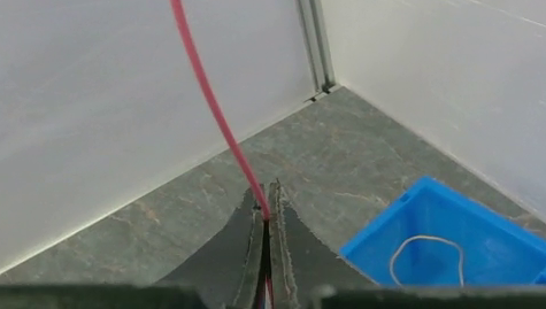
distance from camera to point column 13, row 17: 0.61 m.
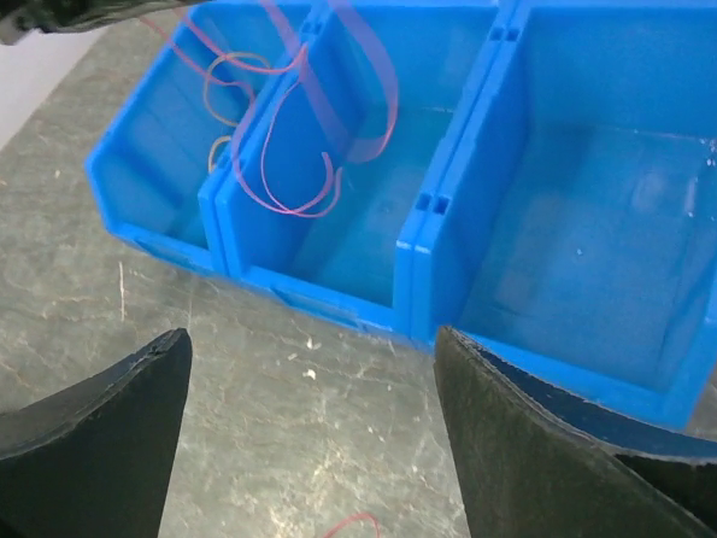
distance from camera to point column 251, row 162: 0.38 m.
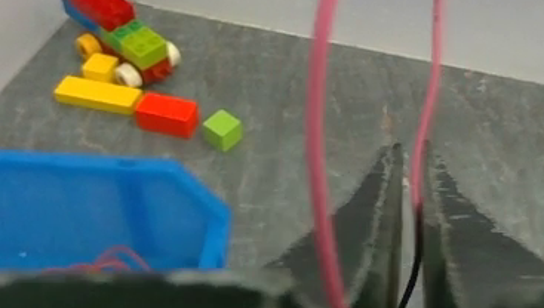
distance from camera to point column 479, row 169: 0.61 m.
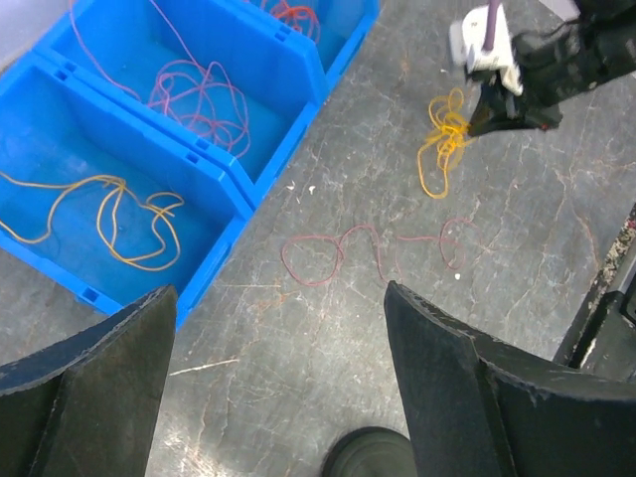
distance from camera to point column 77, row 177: 0.44 m.
